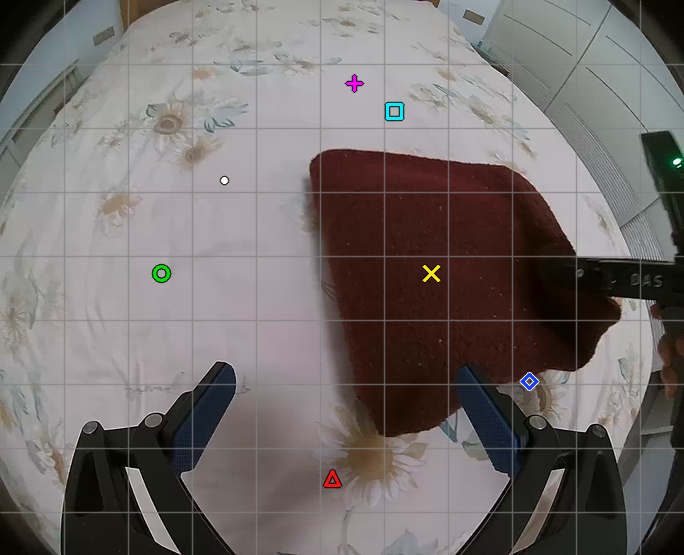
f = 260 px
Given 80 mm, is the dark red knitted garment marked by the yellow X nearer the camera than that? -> No
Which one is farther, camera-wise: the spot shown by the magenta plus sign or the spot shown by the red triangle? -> The spot shown by the magenta plus sign
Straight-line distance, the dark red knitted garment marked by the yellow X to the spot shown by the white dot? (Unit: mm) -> 219 mm
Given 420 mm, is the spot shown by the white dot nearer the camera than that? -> Yes
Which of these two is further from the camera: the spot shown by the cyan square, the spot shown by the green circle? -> The spot shown by the cyan square
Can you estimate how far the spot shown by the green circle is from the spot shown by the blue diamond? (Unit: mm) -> 382 mm
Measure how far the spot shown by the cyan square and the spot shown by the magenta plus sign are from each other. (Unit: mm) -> 104 mm
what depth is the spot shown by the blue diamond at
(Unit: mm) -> 220 mm
